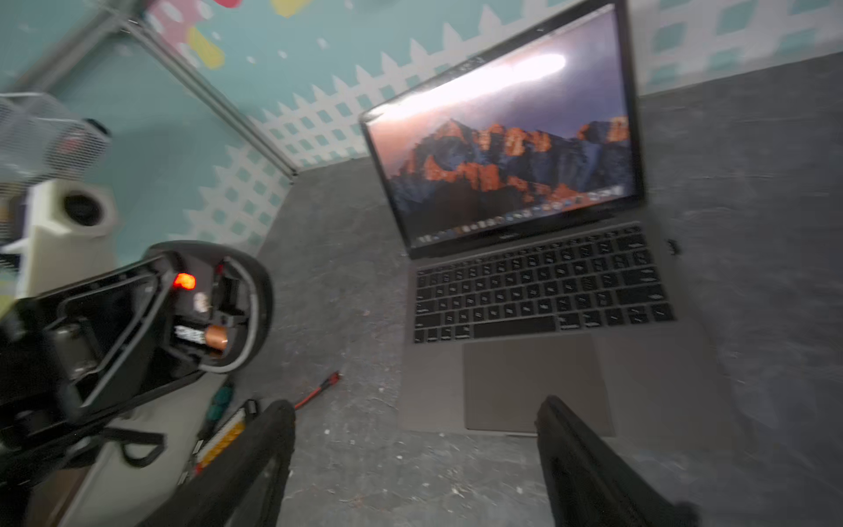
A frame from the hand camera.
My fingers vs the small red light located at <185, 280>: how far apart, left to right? 12.7 cm left
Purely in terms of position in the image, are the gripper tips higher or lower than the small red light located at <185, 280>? lower
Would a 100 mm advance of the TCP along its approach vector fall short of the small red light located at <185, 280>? no
